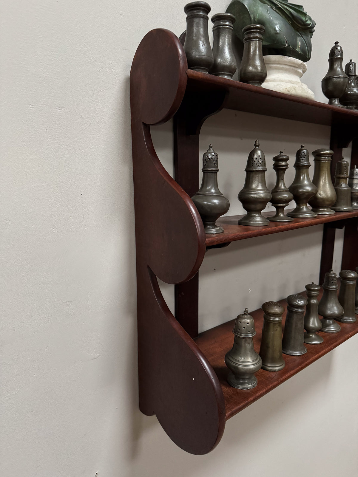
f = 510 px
Q1. Straight-line distance, the domed shaker lid at pixel (256, 159) to the white ceramic pedestal at pixel (286, 76)?
A1. 14.9 cm

Q2. Straight-line distance, the point at (41, 361) to the small pewter shaker at pixel (210, 193)?
A2. 32.6 cm

Q3. Straight-line distance, the point at (27, 272) to the point at (348, 300)?
A3. 60.8 cm

Q4. Which is the more distant of the domed shaker lid at pixel (256, 159) and the point at (27, 272)?
A4. the domed shaker lid at pixel (256, 159)

Q5. What's the camera depth reading for the small pewter shaker at pixel (210, 193)?
A5. 70.6 cm

Q6. So how far away from us is the white ceramic pedestal in this picture?
A6. 80.5 cm

